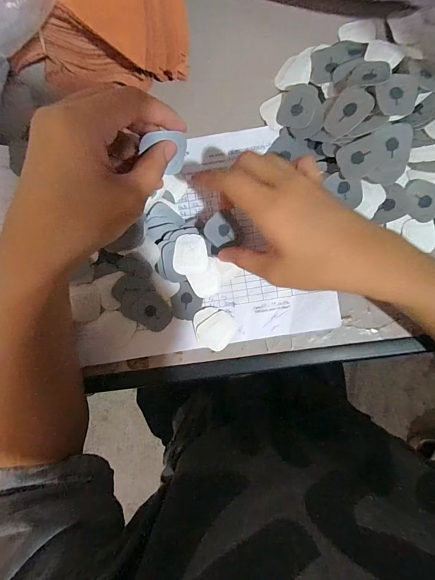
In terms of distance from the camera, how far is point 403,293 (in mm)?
226

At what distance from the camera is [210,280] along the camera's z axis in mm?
292

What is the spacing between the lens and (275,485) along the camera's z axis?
29.8cm

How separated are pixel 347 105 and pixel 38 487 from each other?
1.390 feet

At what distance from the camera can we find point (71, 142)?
179mm

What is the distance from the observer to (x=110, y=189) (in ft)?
0.629

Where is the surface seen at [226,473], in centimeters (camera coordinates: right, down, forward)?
(1.1, 22.1, 33.9)

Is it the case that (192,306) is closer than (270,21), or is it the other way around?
(192,306)

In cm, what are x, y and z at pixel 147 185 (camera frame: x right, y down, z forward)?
(-5.0, -7.4, 21.4)

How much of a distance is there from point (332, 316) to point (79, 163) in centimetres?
24.6

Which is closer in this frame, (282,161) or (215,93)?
(282,161)

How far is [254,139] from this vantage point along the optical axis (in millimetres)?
301

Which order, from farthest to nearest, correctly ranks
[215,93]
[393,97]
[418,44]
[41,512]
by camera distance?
1. [215,93]
2. [418,44]
3. [393,97]
4. [41,512]

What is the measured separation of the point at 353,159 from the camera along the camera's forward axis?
272 millimetres

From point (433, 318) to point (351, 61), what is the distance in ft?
0.798

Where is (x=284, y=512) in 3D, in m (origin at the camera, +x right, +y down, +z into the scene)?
(0.059, 0.197, 0.247)

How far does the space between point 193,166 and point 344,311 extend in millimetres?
212

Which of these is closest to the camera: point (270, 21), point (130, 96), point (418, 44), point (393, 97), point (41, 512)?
point (130, 96)

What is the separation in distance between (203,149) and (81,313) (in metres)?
0.205

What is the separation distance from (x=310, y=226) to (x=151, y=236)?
0.491 ft

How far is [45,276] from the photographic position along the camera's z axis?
0.184m

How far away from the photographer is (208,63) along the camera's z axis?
401 millimetres
